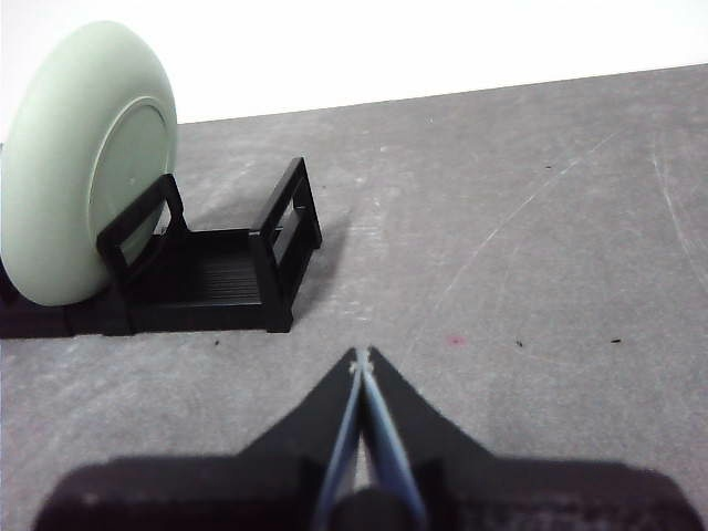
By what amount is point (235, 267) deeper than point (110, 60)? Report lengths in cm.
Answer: around 11.4 cm
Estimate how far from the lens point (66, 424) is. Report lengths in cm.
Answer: around 29.9 cm
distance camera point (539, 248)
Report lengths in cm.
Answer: around 37.8 cm
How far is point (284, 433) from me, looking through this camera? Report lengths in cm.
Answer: around 8.5 cm
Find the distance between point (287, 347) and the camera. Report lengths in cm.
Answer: around 32.8 cm
